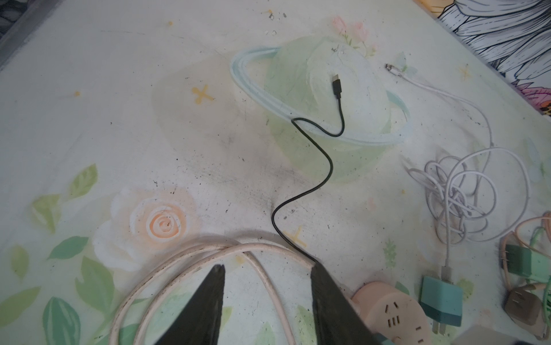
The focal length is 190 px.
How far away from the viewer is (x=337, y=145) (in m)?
0.258

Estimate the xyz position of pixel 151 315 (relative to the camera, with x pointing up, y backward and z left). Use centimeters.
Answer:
(-12.6, -17.6, 10.7)

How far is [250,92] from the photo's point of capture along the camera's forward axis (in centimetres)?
23.3

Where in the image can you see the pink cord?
(270, 285)

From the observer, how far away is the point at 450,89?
34.1 cm

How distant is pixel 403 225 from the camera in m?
0.272

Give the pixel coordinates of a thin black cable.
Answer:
(330, 162)

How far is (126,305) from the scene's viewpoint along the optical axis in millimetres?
168

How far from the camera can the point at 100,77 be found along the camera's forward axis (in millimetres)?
190

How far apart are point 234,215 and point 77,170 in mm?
147

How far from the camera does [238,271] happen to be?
202mm

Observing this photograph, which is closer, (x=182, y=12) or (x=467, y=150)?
(x=182, y=12)

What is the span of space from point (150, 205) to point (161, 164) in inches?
1.51

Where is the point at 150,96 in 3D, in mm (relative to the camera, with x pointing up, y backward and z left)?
(69, -201, 124)

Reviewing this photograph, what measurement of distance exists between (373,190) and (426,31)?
0.299 metres

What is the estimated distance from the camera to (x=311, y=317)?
218mm

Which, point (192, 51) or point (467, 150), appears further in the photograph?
point (467, 150)

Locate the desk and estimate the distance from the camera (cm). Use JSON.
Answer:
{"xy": [89, 89], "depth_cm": 18.6}

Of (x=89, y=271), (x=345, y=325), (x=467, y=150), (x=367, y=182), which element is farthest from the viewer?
(x=467, y=150)

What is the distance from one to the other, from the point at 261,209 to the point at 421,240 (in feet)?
0.795
